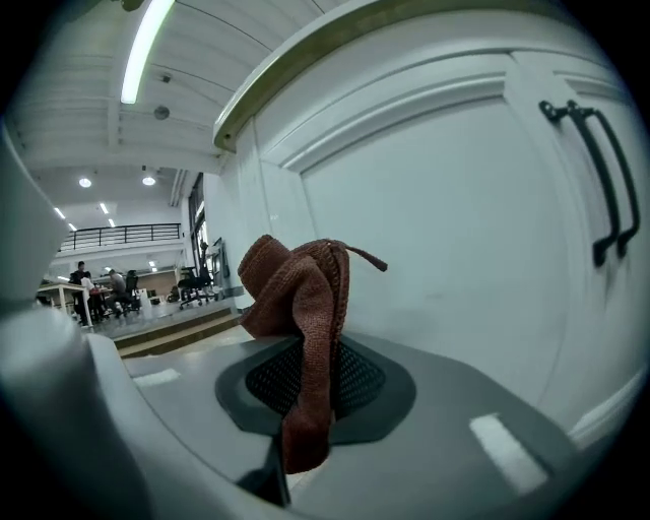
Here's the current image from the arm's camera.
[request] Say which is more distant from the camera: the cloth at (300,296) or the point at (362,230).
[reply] the point at (362,230)
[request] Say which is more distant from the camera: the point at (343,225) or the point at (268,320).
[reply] the point at (343,225)
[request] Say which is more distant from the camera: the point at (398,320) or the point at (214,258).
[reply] the point at (214,258)
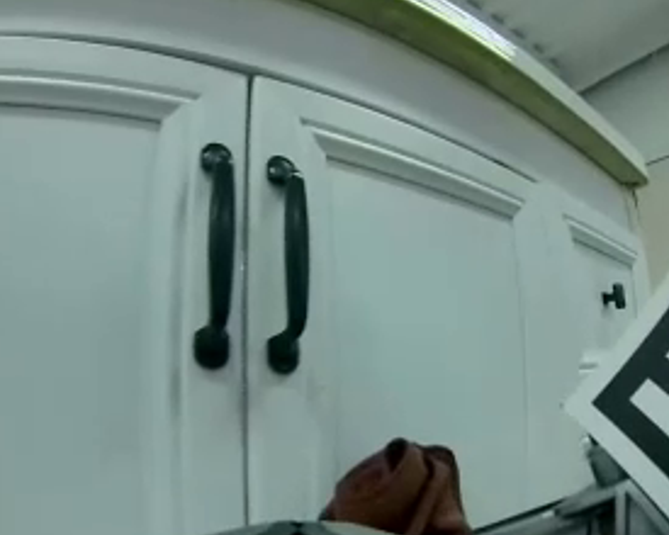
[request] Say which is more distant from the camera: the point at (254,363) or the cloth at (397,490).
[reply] the point at (254,363)
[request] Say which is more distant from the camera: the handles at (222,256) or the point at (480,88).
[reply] the point at (480,88)
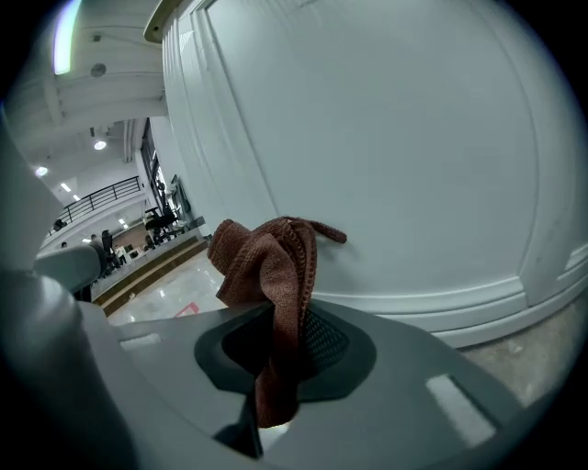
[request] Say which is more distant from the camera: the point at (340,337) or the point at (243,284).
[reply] the point at (243,284)
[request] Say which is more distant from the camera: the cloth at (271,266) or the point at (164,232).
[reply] the point at (164,232)
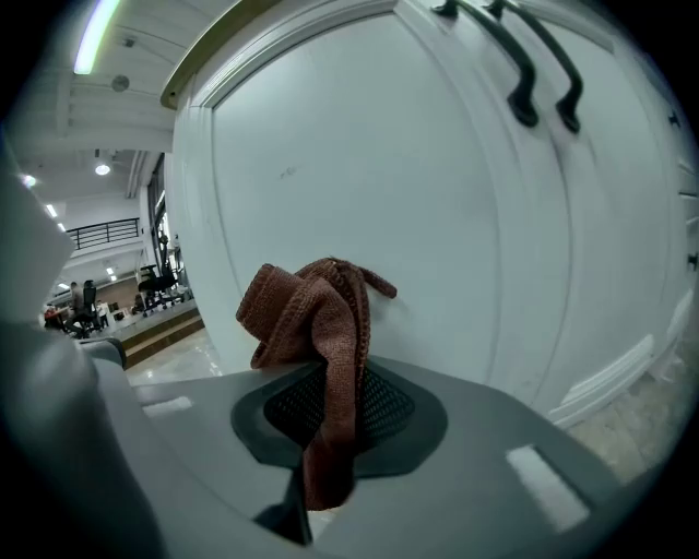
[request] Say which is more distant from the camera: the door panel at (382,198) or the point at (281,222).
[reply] the point at (281,222)
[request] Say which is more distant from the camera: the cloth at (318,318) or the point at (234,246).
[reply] the point at (234,246)
